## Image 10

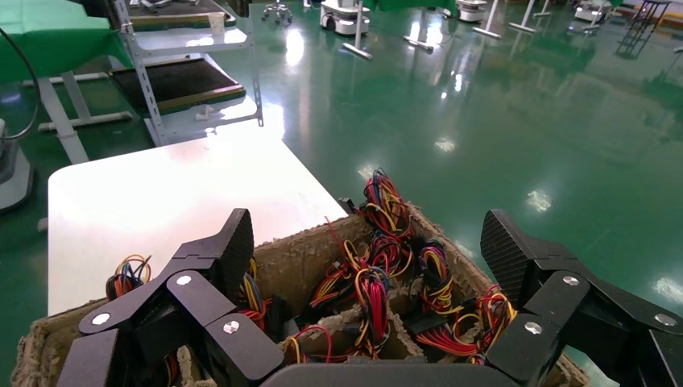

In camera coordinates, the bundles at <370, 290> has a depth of 0.32 m.
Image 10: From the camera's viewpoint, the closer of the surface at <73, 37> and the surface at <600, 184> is the surface at <73, 37>.
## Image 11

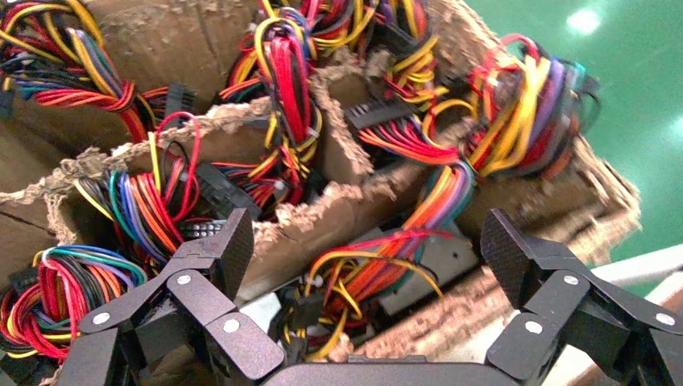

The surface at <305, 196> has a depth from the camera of 0.23 m.
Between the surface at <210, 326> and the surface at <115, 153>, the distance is 0.16 m.
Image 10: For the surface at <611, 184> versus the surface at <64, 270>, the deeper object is the surface at <611, 184>.
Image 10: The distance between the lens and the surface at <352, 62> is 3.34 m.
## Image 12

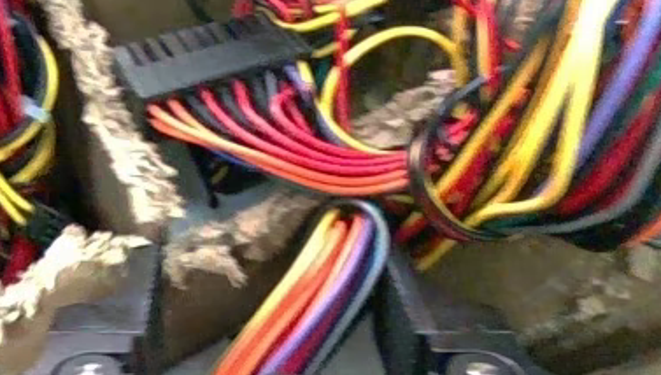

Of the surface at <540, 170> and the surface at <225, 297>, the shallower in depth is the surface at <540, 170>.
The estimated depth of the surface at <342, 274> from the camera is 0.15 m.
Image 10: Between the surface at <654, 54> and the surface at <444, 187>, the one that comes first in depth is the surface at <444, 187>.
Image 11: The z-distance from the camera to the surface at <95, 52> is 0.20 m.
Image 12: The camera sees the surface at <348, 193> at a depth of 0.16 m.
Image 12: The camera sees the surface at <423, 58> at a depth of 0.20 m.
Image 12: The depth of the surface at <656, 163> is 0.14 m.
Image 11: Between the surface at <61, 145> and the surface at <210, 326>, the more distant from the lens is the surface at <61, 145>.
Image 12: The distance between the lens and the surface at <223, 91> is 0.17 m.
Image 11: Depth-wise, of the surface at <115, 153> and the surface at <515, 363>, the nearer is the surface at <515, 363>.
